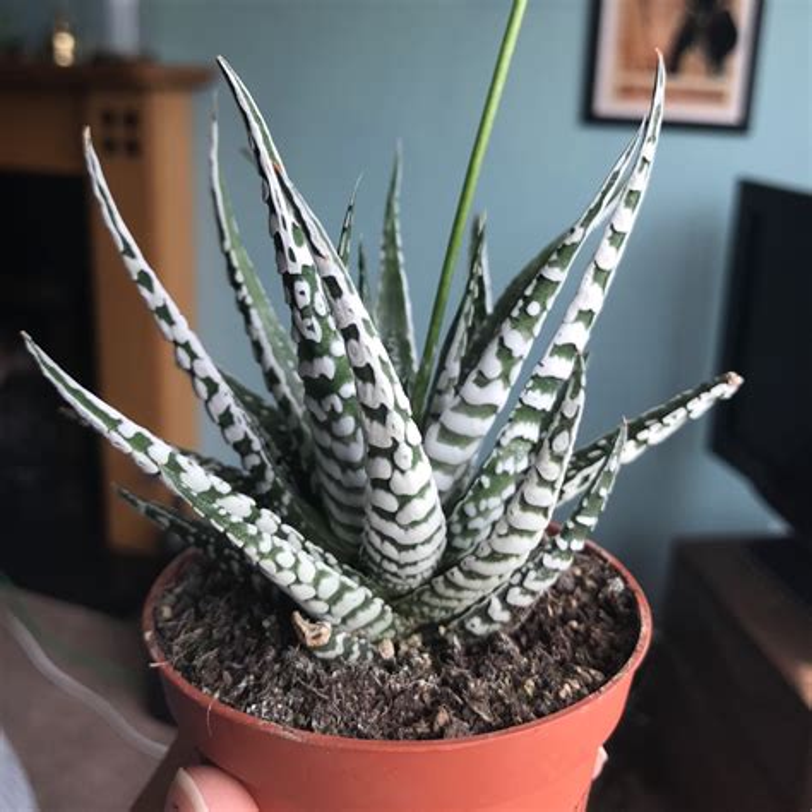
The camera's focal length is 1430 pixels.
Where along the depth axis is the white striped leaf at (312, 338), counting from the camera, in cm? approximately 24.8 centimetres
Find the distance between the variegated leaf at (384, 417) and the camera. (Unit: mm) approximately 235 millimetres
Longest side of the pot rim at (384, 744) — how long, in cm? approximately 8.3 centimetres
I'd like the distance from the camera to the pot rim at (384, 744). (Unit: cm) approximately 23.7 centimetres
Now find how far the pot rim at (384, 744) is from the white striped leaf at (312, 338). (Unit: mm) approximately 70 millimetres
